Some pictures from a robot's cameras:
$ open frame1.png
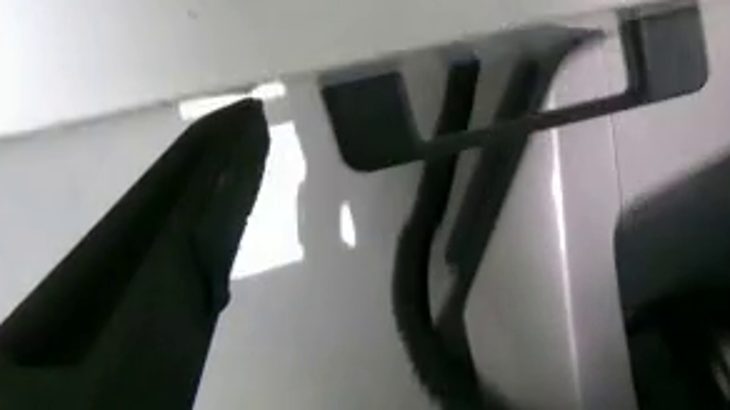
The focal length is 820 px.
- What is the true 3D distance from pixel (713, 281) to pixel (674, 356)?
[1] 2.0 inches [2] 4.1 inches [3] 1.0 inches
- 1
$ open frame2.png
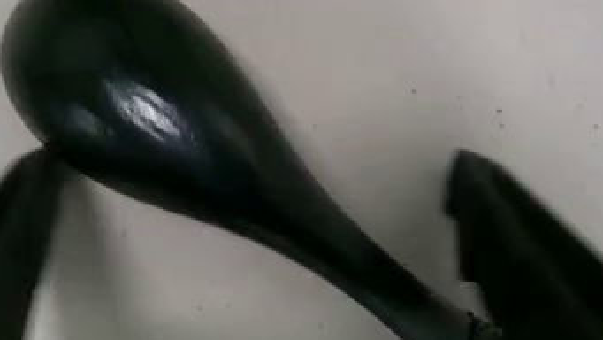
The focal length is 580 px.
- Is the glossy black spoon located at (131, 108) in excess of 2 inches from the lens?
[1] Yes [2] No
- 1
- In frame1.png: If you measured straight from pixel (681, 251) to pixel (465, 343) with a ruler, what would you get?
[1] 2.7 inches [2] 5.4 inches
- 2
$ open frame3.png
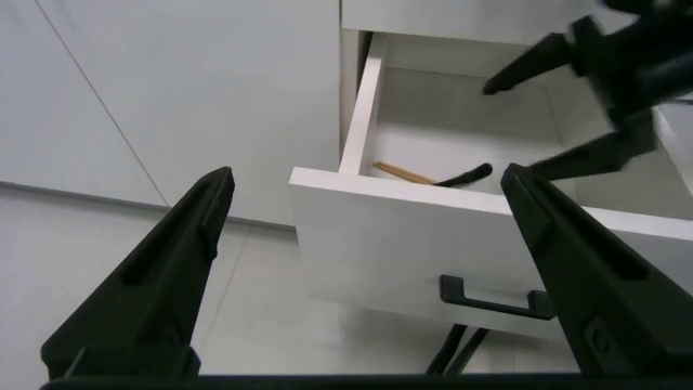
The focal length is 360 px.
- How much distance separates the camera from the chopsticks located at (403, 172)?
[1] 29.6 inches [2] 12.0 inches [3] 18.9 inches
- 3
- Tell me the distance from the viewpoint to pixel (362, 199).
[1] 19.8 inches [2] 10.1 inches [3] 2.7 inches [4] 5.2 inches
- 2
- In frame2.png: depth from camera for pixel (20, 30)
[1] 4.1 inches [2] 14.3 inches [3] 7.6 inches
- 1
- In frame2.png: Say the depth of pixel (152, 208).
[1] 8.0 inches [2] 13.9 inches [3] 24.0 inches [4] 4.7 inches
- 4
